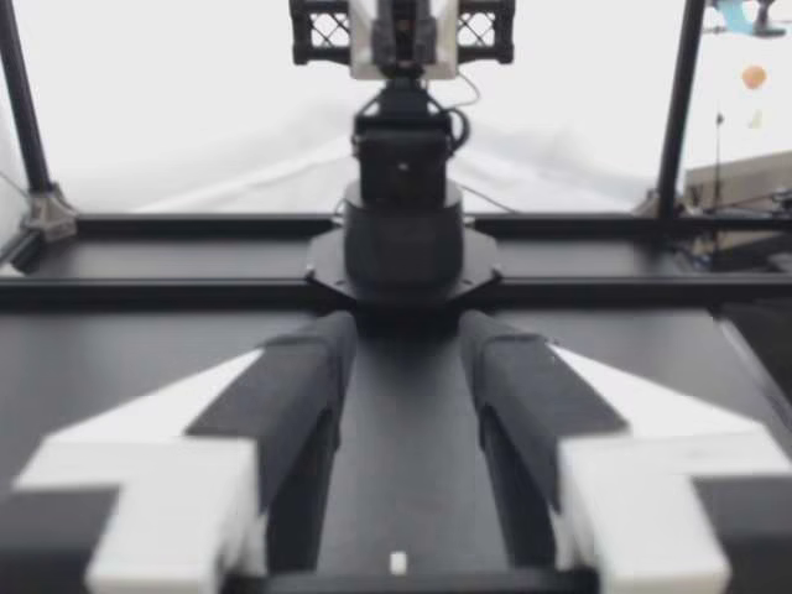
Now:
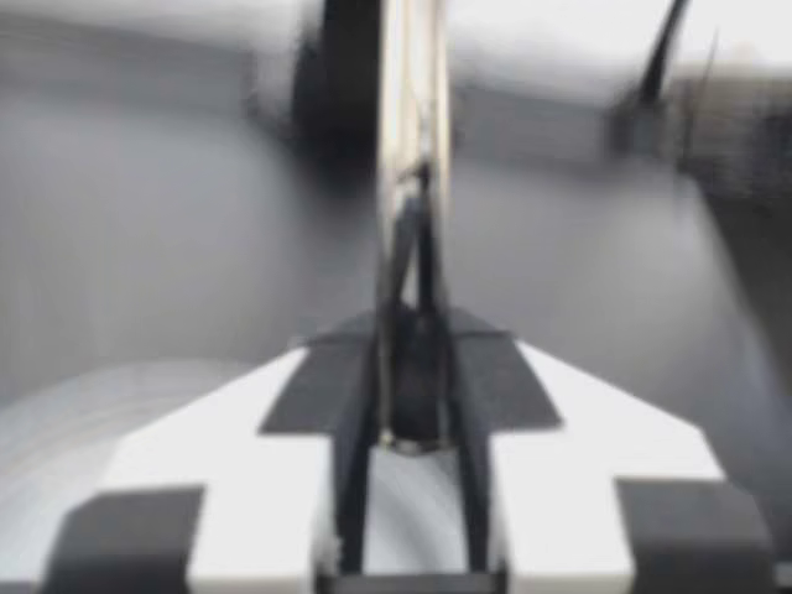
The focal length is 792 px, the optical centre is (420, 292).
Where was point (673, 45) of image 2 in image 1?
[678, 155]
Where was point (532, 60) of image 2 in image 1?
[555, 190]
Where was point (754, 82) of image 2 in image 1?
[767, 171]
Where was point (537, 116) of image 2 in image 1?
[567, 240]
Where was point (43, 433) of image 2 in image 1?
out of view
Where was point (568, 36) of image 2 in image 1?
[584, 163]
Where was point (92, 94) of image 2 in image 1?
[174, 293]
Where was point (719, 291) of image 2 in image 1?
[764, 371]
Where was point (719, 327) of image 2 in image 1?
[769, 405]
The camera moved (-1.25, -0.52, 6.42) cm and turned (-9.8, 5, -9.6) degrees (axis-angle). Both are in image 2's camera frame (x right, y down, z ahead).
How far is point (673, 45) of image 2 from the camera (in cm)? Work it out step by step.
Match in image 1: (678, 155)
Lens distortion: small
Corrected for the turn = (678, 155) rotated by (9.8, -5, 9.6) degrees = (643, 57)
Shift in x = 643 - 673 = -30 px
Pixels from centre = 643 - 420 = 223 px
Depth = (focal length * move right - pixels from centre * move ahead) / shift = (792 * (-1.25) - 223 * 6.42) / (-30) = (-990 - 1431.66) / (-30) = -2421.66 / (-30) = 80.7 cm
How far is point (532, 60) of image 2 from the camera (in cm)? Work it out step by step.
Match in image 1: (555, 190)
Lens distortion: small
Corrected for the turn = (555, 190) rotated by (9.8, -5, 9.6) degrees = (515, 70)
Shift in x = 515 - 532 = -17 px
Pixels from centre = 515 - 420 = 95 px
Depth = (focal length * move right - pixels from centre * move ahead) / shift = (792 * (-1.25) - 95 * 6.42) / (-17) = (-990 - 609.9) / (-17) = -1599.9 / (-17) = 94.1 cm
